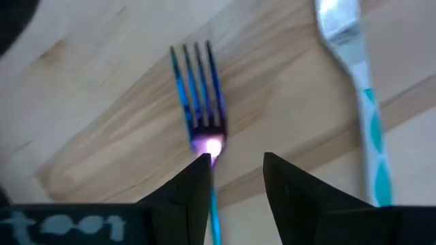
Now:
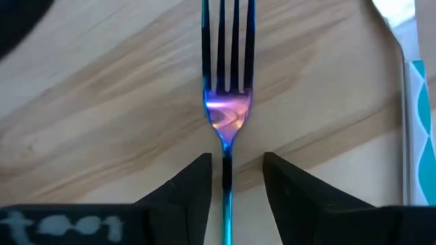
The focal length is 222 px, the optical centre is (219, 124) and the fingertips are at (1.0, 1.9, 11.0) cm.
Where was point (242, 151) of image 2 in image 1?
[225, 173]
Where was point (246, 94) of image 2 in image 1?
[222, 126]
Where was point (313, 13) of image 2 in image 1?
[271, 54]
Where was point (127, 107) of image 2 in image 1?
[132, 144]
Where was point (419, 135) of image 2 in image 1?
[373, 155]
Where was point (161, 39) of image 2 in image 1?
[151, 89]
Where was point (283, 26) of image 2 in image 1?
[246, 68]
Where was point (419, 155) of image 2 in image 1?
[373, 174]
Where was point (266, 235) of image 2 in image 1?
[259, 239]
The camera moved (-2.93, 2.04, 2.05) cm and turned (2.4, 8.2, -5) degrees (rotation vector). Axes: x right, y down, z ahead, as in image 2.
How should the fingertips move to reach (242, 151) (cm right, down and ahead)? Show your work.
Match in image 1: (225, 173)
Lens distortion: small
Corrected for the turn = (225, 173) rotated by (-2.4, -8.2, 5) degrees = (188, 182)
Disparity in x = 188 - 242 = -54 px
Pixels from centre = 188 - 219 = -31 px
Depth = (focal length * move right - pixels from centre * move ahead) / disparity = (222 * (-2.93) - (-31) * 2.05) / (-54) = (-650.46 - (-63.55)) / (-54) = -586.91 / (-54) = 10.9 cm
Right of the camera = (x - centre x) * depth / focal length = (242 - 219) * 10.9 / 222 = 1.1 cm
Down from the camera = (y - centre y) * depth / focal length = (151 - 124) * 10.9 / 222 = 1.3 cm
From the fingertips = (right, down, depth) - fingertips = (1.1, 1.3, 10.9) - (1.0, 1.9, 11.0) = (0.1, -0.6, -0.1) cm
Would closing now pinch that exact spot? yes
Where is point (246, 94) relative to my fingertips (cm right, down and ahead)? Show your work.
Match in image 1: (222, 126)
Lens distortion: small
Corrected for the turn = (222, 126) rotated by (-2.4, -8.2, 5) degrees = (189, 134)
Disparity in x = 189 - 246 = -57 px
Pixels from centre = 189 - 219 = -30 px
Depth = (focal length * move right - pixels from centre * move ahead) / disparity = (222 * (-2.93) - (-30) * 2.05) / (-57) = (-650.46 - (-61.5)) / (-57) = -588.96 / (-57) = 10.3 cm
Right of the camera = (x - centre x) * depth / focal length = (246 - 219) * 10.3 / 222 = 1.3 cm
Down from the camera = (y - centre y) * depth / focal length = (94 - 124) * 10.3 / 222 = -1.4 cm
From the fingertips = (right, down, depth) - fingertips = (1.3, -1.4, 10.3) - (1.0, 1.9, 11.0) = (0.3, -3.3, -0.7) cm
Would closing now pinch that exact spot? no
